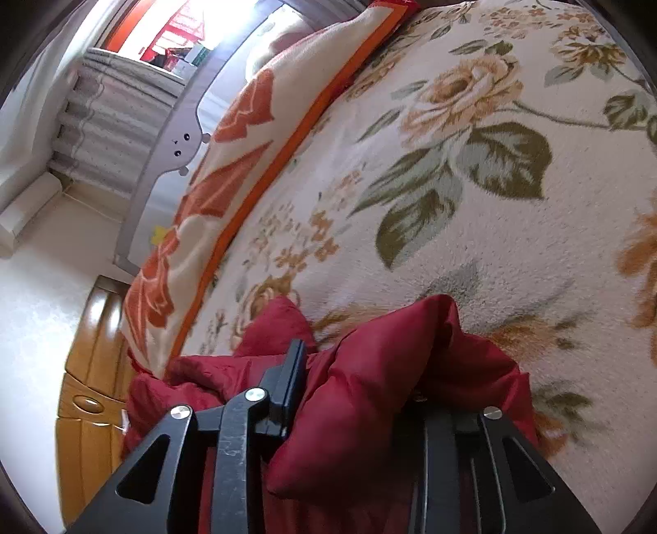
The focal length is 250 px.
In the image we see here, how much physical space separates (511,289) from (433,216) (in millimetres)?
84

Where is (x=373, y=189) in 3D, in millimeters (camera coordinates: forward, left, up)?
(242, -40, 92)

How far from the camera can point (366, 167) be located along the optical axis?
26.5 cm

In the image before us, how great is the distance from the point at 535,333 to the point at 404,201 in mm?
150

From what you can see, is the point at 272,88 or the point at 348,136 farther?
the point at 272,88

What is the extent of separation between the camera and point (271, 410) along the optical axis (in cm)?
7.7

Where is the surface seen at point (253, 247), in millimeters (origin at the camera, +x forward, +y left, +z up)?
(438, 144, 60)

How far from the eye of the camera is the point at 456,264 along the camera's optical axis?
15.2 cm

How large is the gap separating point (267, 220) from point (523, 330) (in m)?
0.413

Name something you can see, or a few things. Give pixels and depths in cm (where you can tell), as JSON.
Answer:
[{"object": "red jacket", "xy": [369, 403], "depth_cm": 7.4}, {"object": "wooden headboard", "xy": [90, 411]}, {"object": "grey bed rail", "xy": [172, 140], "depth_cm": 87.5}]

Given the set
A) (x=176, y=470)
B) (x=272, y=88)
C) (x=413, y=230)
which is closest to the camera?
(x=176, y=470)

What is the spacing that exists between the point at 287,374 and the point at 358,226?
174 millimetres

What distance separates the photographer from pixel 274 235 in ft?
1.243

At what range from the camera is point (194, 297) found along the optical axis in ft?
1.999

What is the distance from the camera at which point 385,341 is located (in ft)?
0.277

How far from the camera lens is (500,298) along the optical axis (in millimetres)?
123

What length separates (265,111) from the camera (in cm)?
49.3

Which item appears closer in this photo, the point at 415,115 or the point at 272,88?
the point at 415,115
